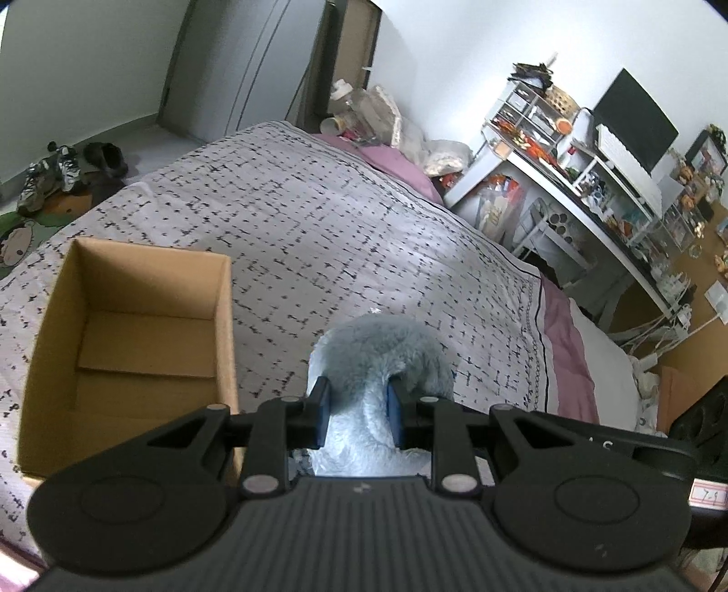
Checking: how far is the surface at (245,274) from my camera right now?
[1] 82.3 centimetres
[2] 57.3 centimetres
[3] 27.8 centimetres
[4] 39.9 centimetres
[4] 39.9 centimetres
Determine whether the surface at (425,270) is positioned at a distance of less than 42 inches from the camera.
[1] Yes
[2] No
[1] Yes
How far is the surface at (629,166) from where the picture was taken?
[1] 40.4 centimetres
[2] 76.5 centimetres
[2] 76.5 centimetres
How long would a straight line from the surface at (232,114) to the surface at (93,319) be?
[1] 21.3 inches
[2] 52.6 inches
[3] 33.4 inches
[2] 52.6 inches
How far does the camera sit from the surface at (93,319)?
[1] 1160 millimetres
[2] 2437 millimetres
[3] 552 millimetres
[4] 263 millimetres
[4] 263 millimetres
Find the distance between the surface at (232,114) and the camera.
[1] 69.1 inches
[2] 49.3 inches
[2] 49.3 inches
